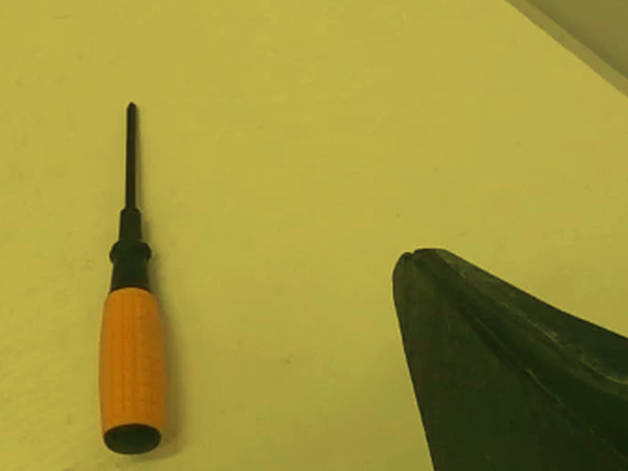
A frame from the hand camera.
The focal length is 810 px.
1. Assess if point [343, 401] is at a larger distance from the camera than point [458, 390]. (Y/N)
Y
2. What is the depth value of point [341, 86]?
352 mm
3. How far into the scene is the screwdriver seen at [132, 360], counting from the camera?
263 mm
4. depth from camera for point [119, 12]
390 mm
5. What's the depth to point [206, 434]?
270 mm
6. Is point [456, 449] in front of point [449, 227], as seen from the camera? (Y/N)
Y
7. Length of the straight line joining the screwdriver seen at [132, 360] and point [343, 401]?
71 mm
